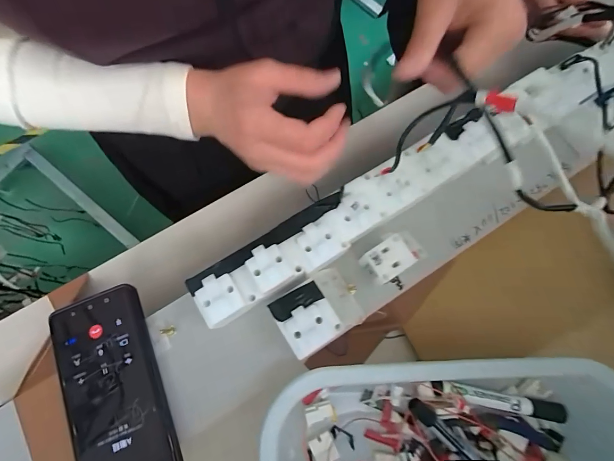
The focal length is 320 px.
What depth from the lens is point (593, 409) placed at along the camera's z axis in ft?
0.967

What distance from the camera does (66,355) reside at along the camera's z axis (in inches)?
10.86

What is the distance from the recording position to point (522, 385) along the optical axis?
0.340 metres

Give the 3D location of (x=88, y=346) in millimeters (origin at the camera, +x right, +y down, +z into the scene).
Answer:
(-190, 101, 277)

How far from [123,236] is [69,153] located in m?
0.462

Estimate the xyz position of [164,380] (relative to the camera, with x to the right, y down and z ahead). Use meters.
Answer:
(-0.125, 0.132, 0.279)

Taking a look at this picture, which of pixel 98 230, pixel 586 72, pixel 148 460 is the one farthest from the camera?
pixel 98 230

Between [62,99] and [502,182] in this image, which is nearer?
[62,99]

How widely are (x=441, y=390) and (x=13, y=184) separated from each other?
5.833ft

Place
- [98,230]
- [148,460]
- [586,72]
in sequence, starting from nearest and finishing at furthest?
[148,460], [586,72], [98,230]

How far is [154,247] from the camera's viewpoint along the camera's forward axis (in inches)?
14.99

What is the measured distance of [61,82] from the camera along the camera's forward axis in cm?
25.7

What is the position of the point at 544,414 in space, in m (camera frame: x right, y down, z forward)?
(0.237, 0.184, 0.318)

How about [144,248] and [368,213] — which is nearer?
[368,213]

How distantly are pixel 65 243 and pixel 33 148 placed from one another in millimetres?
470

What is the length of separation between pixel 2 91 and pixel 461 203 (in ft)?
1.376

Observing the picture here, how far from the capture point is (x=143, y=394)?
265 millimetres

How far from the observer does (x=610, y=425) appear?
286mm

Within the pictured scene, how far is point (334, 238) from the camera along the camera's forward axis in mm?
275

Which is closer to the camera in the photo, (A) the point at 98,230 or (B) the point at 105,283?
(B) the point at 105,283

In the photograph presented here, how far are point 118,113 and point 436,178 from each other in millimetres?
287

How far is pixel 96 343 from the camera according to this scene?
27.7 centimetres

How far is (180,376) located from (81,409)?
0.078 m
